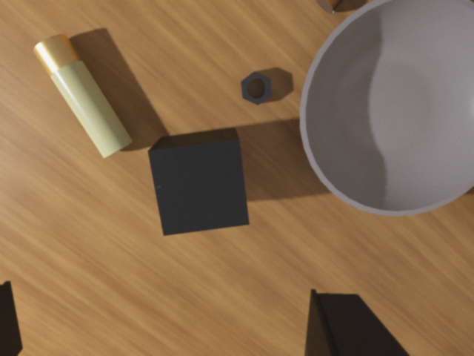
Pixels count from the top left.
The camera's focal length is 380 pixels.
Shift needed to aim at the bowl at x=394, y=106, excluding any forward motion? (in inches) 4.2 right; 1.0 up
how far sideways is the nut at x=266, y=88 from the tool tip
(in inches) 1.2 right
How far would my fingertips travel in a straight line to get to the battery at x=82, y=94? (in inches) 5.9
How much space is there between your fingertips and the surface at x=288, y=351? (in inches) 8.3
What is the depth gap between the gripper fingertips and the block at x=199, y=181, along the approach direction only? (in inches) 4.2
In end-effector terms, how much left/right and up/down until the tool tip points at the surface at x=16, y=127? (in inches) 4.4 left; 0.6 up
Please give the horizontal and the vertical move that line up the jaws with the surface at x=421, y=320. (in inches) 5.6 right; 4.8 down
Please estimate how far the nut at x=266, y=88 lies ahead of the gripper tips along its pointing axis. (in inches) 5.8
